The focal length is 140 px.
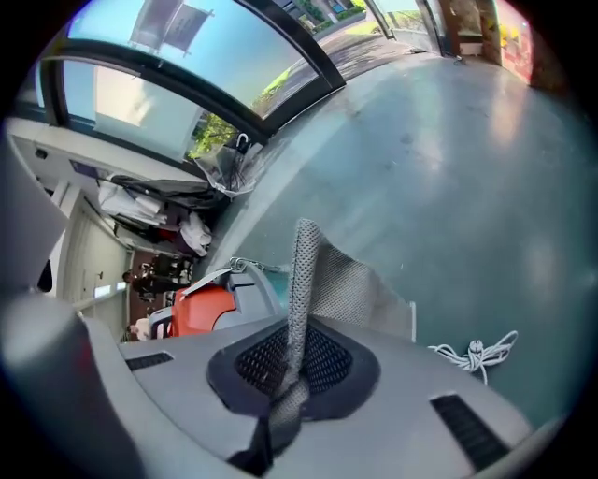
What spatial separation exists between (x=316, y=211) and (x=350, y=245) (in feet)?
0.730

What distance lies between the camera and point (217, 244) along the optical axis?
1.349 meters

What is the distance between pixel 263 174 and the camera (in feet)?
3.321

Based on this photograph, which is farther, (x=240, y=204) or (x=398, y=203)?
(x=240, y=204)

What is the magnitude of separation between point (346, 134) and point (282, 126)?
0.730m

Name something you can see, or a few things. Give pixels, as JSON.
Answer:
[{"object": "floor", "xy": [448, 167]}]

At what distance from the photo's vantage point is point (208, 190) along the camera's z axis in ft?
4.158

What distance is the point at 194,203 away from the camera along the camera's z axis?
1.191 meters

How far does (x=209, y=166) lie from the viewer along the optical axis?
102.1cm

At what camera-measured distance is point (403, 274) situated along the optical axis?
1.177 ft

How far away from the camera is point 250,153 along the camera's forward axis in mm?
1216

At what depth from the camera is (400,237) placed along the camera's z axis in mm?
383

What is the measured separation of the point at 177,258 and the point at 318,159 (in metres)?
3.554

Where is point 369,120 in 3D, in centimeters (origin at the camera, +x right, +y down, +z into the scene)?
(33.5, -58.6, 50.8)

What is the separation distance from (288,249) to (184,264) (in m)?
3.397

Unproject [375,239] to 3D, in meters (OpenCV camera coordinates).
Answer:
(0.250, -0.012, 0.434)

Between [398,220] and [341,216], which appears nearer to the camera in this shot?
[398,220]

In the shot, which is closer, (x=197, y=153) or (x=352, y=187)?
(x=352, y=187)
